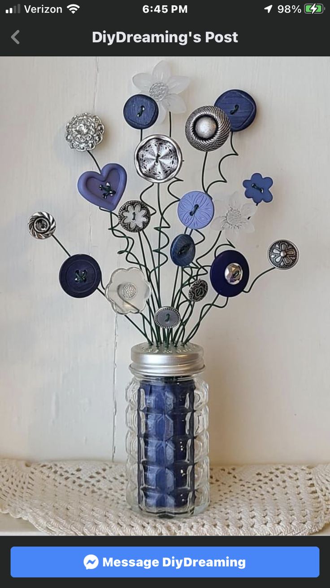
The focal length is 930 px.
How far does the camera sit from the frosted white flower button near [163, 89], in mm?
560 mm
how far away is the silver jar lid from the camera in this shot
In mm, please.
512 mm
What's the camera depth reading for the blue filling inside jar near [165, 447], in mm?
517 mm
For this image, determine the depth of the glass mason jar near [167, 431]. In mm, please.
517 mm
